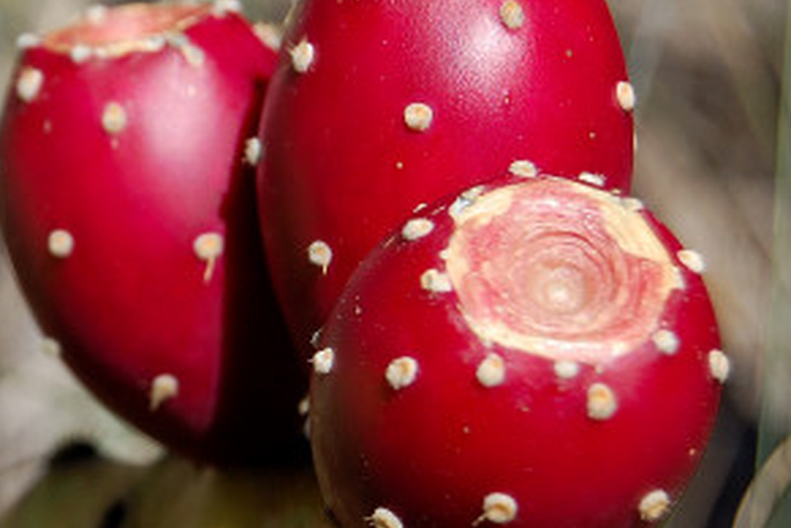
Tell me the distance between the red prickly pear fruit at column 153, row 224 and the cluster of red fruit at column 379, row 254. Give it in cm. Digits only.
4.5
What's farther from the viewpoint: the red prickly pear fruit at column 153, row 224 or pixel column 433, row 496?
red prickly pear fruit at column 153, row 224
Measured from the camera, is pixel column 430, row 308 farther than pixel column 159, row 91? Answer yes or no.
No.
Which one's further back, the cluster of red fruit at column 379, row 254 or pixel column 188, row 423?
pixel column 188, row 423
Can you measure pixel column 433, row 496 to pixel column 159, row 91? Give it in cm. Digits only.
6.6
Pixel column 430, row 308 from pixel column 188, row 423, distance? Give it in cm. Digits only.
6.5
